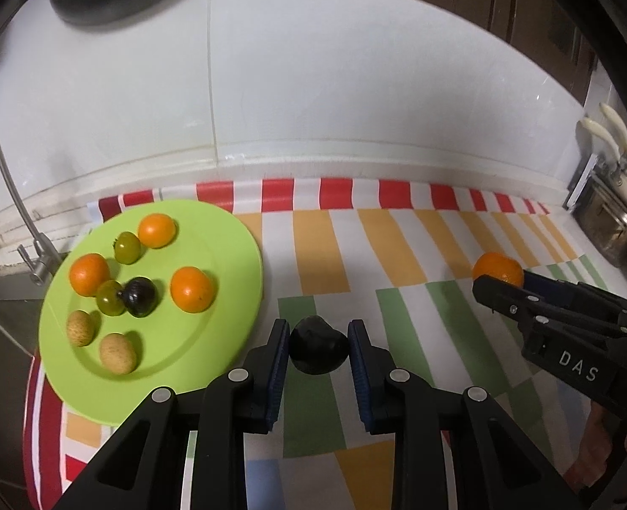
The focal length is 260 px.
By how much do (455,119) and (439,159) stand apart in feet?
0.203

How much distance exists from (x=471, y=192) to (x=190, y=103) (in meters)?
0.378

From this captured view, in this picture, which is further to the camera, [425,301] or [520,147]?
[520,147]

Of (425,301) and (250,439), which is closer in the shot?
(250,439)

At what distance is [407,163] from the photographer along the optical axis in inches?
11.51

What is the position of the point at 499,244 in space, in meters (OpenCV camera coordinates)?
(0.233, -0.015, 0.265)

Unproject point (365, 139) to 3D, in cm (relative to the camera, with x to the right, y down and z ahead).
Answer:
(6.0, -13.5, 27.7)

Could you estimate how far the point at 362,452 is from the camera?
4.67 inches

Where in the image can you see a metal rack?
(605, 223)

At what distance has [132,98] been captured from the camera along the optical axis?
183 millimetres

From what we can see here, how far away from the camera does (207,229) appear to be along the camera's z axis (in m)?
0.224

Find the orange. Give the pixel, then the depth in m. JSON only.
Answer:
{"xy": [497, 268], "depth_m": 0.144}

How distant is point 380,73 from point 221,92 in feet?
0.539

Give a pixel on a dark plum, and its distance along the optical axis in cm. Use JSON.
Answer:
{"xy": [318, 351], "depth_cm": 10.8}

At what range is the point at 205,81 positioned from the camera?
0.647ft

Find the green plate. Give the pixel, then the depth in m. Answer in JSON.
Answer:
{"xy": [233, 244], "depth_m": 0.209}

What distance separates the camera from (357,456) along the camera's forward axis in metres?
0.117

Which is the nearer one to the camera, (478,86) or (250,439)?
(250,439)

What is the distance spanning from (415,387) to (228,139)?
274 mm

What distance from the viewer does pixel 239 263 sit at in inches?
7.70

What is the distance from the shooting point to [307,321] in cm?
11.8

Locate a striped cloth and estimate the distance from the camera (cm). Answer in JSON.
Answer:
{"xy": [364, 253], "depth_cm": 23.6}

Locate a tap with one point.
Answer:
[46,251]
